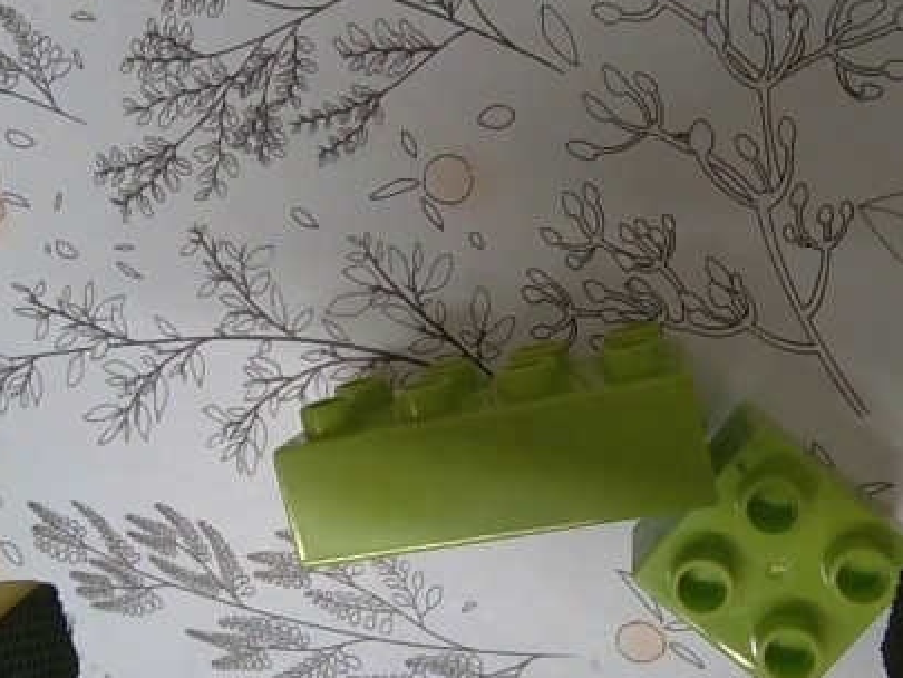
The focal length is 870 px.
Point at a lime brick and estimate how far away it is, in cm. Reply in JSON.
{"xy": [781, 574], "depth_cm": 13.0}
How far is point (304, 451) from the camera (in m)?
0.131
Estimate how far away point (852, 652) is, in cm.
14.9
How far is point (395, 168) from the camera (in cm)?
15.6
